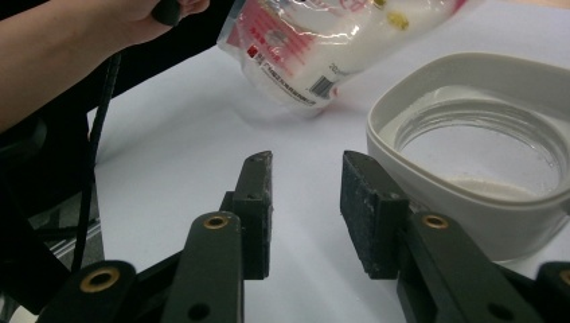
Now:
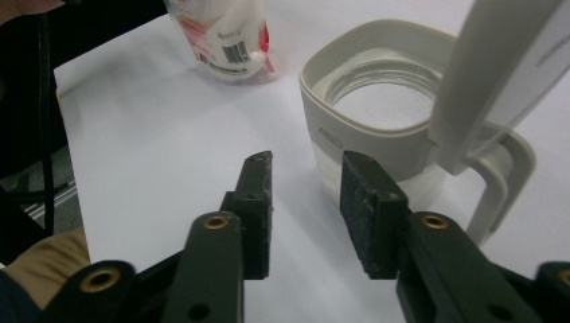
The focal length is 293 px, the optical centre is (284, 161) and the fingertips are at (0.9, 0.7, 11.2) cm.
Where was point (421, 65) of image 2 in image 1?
[512, 104]
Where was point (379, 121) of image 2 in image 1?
[444, 167]
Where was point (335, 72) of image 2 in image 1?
[401, 115]
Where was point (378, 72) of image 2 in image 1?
[454, 113]
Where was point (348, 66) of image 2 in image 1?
[417, 108]
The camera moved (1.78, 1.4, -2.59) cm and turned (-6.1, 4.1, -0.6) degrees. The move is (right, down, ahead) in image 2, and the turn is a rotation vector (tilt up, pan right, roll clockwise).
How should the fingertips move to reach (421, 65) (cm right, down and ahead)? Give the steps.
Match in image 1: (512, 104)
Lens distortion: small
Corrected for the turn = (512, 104) rotated by (6.1, -4.1, 0.6) degrees = (486, 77)
Parallax in x = 486 - 421 = 65 px
Pixels from centre = 486 - 284 = 202 px
Depth = (focal length * move right - pixels from centre * move ahead) / parallax = (293 * 1.78 - 202 * (-2.59)) / 65 = (521.54 - (-523.18)) / 65 = 1044.72 / 65 = 16.1 cm
Right of the camera = (x - centre x) * depth / focal length = (421 - 284) * 16.1 / 293 = 7.5 cm
Down from the camera = (y - centre y) * depth / focal length = (65 - 161) * 16.1 / 293 = -5.3 cm
From the fingertips = (right, down, depth) - fingertips = (7.5, -5.3, 16.1) - (0.9, 0.7, 11.2) = (6.6, -6.0, 4.9) cm
Between the fingers? no
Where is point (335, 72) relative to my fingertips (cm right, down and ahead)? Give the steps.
Match in image 1: (401, 115)
Lens distortion: small
Corrected for the turn = (401, 115) rotated by (6.1, -4.1, 0.6) degrees = (380, 85)
Parallax in x = 380 - 335 = 45 px
Pixels from centre = 380 - 284 = 96 px
Depth = (focal length * move right - pixels from centre * move ahead) / parallax = (293 * 1.78 - 96 * (-2.59)) / 45 = (521.54 - (-248.64)) / 45 = 770.18 / 45 = 17.1 cm
Right of the camera = (x - centre x) * depth / focal length = (335 - 284) * 17.1 / 293 = 3.0 cm
Down from the camera = (y - centre y) * depth / focal length = (72 - 161) * 17.1 / 293 = -5.2 cm
From the fingertips = (right, down, depth) - fingertips = (3.0, -5.2, 17.1) - (0.9, 0.7, 11.2) = (2.1, -5.9, 5.9) cm
Between the fingers? no
